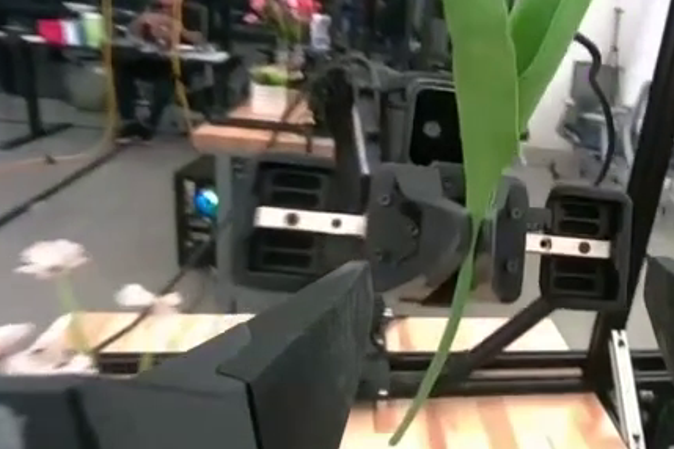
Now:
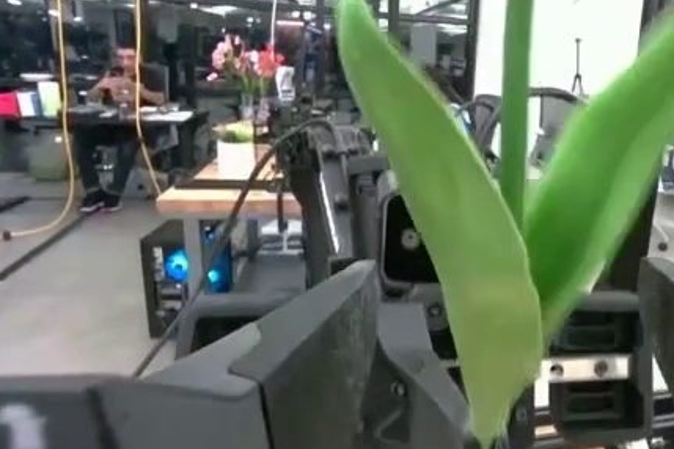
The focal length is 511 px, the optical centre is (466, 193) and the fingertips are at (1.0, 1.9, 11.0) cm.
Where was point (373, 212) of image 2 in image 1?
[399, 122]
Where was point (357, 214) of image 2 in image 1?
[385, 132]
